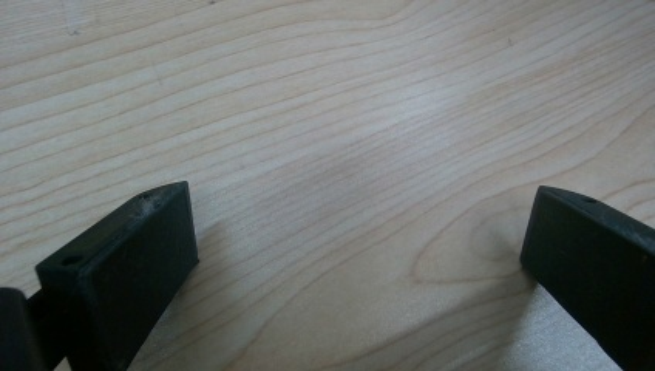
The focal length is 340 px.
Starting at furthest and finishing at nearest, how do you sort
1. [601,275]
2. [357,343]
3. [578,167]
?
[578,167] > [357,343] > [601,275]

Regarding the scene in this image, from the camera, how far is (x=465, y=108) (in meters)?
0.12

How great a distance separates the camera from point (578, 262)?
0.224 feet

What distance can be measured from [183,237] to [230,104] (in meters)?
0.06

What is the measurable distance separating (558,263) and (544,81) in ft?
0.26

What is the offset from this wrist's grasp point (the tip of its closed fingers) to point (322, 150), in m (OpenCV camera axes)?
(-0.011, -0.019, -0.003)

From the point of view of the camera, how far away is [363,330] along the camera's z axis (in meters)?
0.09

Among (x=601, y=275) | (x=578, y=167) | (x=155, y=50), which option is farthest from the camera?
(x=155, y=50)

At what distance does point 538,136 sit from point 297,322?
9.9cm

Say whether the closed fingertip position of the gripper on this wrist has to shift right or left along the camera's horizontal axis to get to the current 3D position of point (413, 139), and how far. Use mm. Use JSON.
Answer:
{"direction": "right", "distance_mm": 19}

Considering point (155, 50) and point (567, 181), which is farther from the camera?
point (155, 50)

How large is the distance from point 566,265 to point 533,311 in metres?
0.03

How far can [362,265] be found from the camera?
95mm

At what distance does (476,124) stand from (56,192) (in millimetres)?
139

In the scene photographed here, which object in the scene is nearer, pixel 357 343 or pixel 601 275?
pixel 601 275

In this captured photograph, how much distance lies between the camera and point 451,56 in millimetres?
128

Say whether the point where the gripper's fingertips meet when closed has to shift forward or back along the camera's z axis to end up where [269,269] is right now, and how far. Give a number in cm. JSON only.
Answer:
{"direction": "back", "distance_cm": 1.9}

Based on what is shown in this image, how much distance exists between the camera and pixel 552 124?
4.54 inches

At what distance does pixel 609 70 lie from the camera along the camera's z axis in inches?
4.96

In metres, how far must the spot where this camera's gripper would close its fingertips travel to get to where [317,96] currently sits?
0.04

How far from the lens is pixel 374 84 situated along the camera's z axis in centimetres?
12.2

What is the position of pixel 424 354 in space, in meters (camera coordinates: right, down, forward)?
(0.025, 0.043, 0.085)

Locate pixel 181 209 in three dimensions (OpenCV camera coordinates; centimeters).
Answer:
(-3.5, 0.6, 8.0)

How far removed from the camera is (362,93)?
0.395 feet

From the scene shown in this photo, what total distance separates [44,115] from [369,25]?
0.12 m

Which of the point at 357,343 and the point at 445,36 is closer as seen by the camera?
the point at 357,343

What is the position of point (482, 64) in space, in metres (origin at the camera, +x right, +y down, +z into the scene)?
(0.059, -0.046, 0.127)
